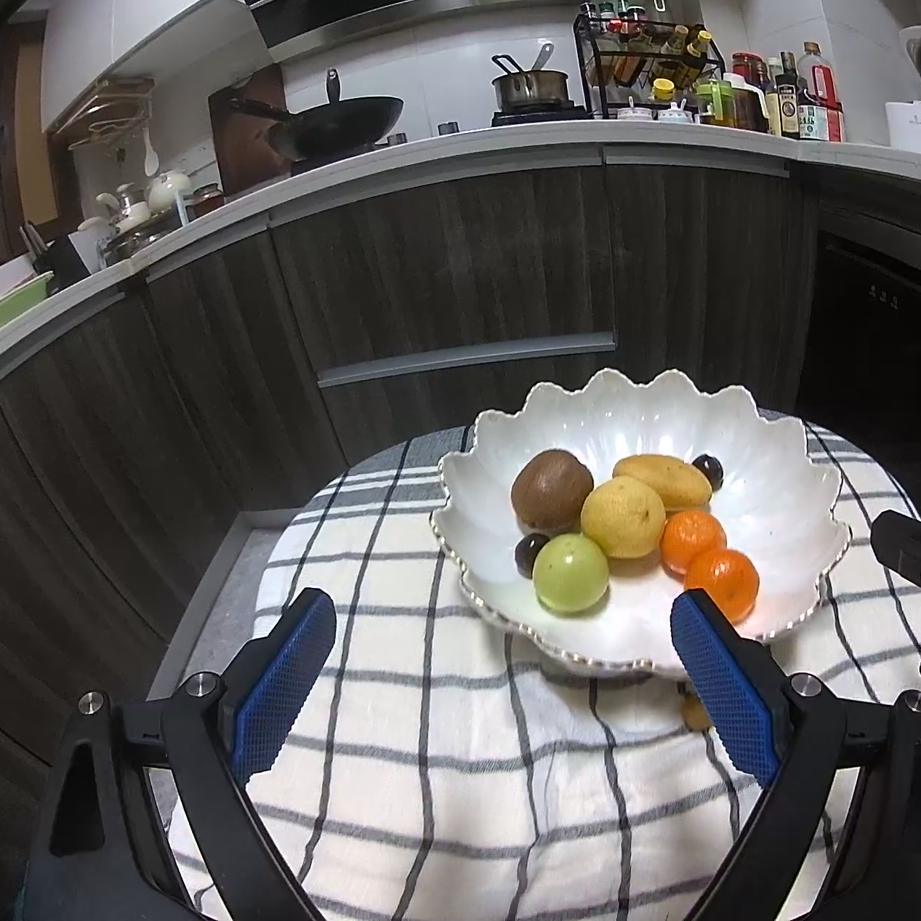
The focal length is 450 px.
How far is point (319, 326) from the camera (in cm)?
77.3
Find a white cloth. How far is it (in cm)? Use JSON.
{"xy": [449, 775], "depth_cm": 20.5}
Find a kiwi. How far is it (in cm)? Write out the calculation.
Position in the image: (550, 489)
Opposite edges: (533, 529), (569, 452)
Apparent size = √((569 - 533)² + (529 - 452)²) = 85 px
Real size ≈ 6.2 cm
Depth = focal length × real size / apparent size = 450 × 6.2 / 85 = 32.8 cm
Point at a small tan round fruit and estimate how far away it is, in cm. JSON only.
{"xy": [623, 515], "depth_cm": 26.8}
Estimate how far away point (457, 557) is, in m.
0.259
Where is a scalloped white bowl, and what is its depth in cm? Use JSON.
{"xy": [772, 505], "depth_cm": 30.1}
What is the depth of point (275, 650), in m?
0.079
